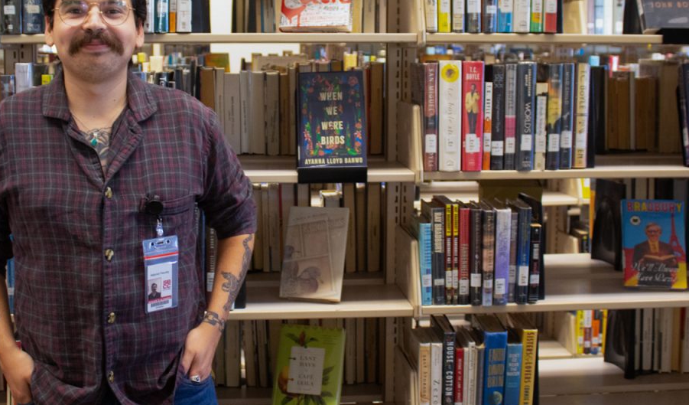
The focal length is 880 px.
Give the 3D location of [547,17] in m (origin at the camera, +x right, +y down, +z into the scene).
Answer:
(0.58, -0.53, 2.55)

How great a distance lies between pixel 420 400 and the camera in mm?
2590

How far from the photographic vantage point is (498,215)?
8.35ft

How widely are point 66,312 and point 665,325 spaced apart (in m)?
2.09

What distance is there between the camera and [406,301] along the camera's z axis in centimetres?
261

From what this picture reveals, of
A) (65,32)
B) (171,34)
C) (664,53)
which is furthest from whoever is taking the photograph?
(664,53)

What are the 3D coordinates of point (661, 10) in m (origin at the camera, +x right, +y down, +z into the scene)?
(0.95, -0.57, 2.65)

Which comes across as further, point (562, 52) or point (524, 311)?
point (562, 52)

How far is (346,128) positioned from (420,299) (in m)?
0.54

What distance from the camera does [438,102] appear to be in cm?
250

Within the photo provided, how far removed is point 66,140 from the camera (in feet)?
5.64

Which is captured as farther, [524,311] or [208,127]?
[524,311]

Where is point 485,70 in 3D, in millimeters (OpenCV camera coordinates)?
(402, -376, 2525)

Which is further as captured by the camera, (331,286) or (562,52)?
(562,52)

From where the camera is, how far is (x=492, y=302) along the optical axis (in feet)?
8.43

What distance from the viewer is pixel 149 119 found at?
1792 millimetres

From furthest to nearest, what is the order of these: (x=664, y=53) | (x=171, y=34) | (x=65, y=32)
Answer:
(x=664, y=53) → (x=171, y=34) → (x=65, y=32)

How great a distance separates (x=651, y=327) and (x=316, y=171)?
53.0 inches

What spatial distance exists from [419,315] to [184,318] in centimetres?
90

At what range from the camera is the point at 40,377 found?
1732 millimetres

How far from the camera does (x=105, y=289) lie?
170 centimetres

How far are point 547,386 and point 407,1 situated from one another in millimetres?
1365

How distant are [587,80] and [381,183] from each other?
28.2 inches
